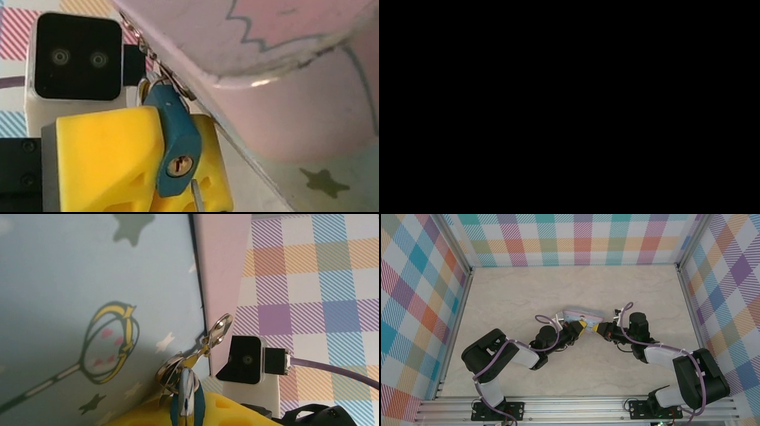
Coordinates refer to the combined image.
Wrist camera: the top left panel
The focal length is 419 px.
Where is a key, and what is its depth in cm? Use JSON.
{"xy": [198, 197], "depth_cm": 13.1}
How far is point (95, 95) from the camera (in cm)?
19.7
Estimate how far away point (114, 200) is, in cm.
11.8
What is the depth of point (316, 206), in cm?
6.8
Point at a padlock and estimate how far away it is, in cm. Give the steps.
Position in the image: (174, 143)
Endpoints: (167, 83), (183, 190)
Apparent size = sqrt((183 - 167)**2 + (190 - 83)**2) = 108 px
Actual size ~ 3.2 cm
Distance = focal length * actual size / apparent size = 419 * 3.2 / 108 = 12.4 cm
